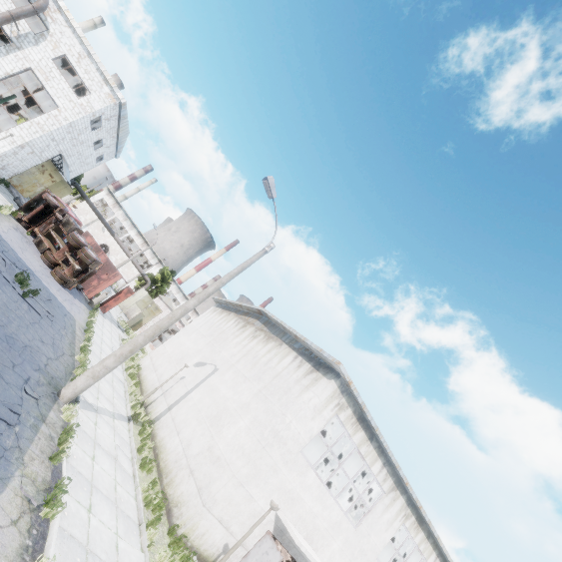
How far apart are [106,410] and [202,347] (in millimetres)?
8749

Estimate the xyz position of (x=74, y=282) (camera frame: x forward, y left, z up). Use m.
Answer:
(20.36, 13.57, -0.14)

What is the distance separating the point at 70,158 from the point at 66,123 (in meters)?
9.46

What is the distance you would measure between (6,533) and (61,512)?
163cm

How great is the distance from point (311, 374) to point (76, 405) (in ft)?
28.4

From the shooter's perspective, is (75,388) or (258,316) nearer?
(75,388)

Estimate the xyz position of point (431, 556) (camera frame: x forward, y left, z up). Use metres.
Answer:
(17.52, -8.00, -14.72)

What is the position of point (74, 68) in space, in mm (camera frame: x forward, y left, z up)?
(22812, 15279, 15664)

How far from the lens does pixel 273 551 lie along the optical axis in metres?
11.5

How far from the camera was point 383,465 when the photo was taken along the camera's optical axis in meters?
14.9

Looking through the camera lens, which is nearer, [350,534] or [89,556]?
[89,556]

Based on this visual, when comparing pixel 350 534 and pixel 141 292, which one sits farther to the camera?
pixel 141 292

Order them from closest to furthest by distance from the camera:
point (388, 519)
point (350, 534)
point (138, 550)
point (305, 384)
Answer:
point (138, 550), point (305, 384), point (350, 534), point (388, 519)

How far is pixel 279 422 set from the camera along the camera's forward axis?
12.3 m

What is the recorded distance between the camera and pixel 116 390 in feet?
51.4

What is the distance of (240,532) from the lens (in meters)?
11.6

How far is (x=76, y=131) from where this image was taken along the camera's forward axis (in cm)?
2525

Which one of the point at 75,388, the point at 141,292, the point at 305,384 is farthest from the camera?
the point at 141,292

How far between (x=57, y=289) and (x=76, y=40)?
61.1ft

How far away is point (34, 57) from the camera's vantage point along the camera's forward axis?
21570 mm

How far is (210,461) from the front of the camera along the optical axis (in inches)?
483

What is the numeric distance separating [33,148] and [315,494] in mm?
29634

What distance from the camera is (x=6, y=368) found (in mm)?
8227
